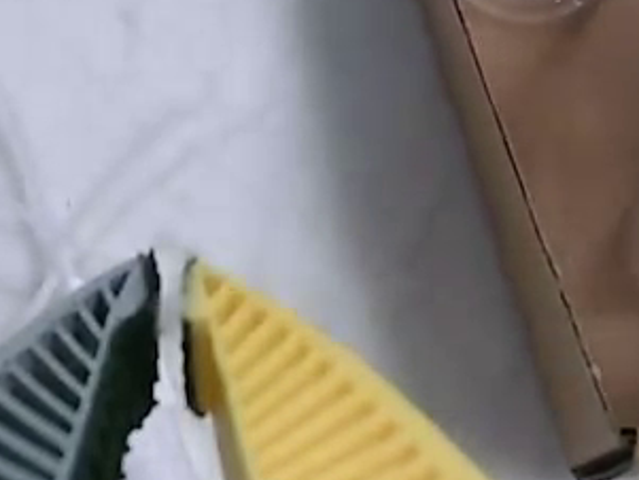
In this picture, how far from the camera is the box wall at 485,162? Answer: About 211 millimeters from the camera.
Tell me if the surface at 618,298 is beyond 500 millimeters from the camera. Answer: No.
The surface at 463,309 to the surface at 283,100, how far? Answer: 68 millimeters
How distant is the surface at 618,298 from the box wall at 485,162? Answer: It's about 39 millimeters.
